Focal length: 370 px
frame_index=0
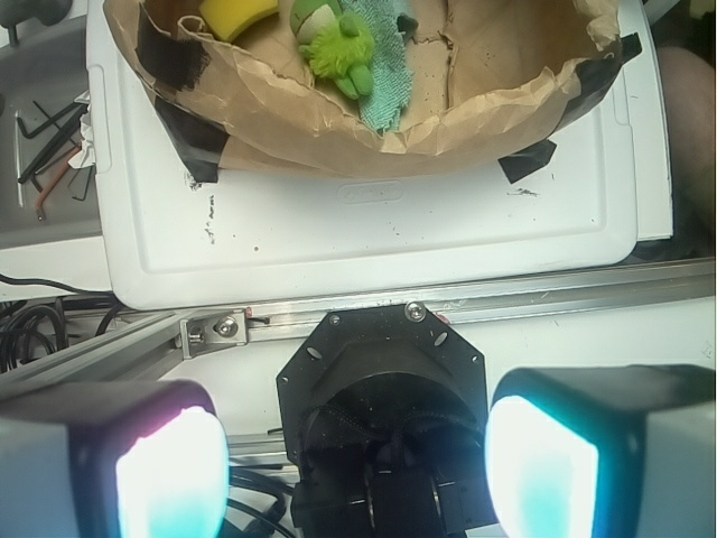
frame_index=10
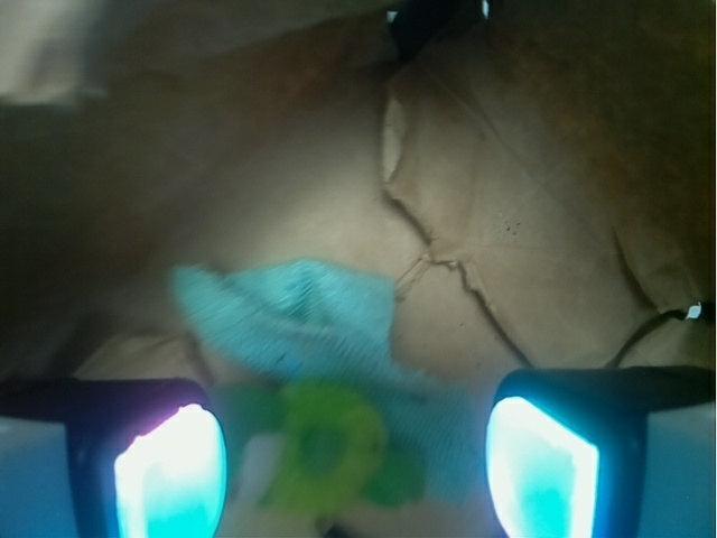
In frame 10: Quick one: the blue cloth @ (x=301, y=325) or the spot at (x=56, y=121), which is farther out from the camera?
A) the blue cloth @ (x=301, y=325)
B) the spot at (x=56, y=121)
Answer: A
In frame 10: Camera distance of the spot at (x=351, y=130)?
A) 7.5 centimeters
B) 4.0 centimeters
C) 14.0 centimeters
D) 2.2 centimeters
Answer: C
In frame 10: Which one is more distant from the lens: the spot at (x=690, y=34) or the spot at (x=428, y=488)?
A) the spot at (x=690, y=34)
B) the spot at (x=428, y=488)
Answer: B
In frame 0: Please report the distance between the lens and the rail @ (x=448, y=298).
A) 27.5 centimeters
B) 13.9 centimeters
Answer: A
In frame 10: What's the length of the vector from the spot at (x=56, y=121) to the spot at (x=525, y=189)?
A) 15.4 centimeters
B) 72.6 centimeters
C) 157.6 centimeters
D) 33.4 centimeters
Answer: A
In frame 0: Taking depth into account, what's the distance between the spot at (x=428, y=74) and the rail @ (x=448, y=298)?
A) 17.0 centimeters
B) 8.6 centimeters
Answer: A
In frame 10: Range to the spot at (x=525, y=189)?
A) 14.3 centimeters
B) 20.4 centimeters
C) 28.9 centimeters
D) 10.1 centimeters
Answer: A
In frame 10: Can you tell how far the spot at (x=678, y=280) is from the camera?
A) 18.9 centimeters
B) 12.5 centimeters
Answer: B
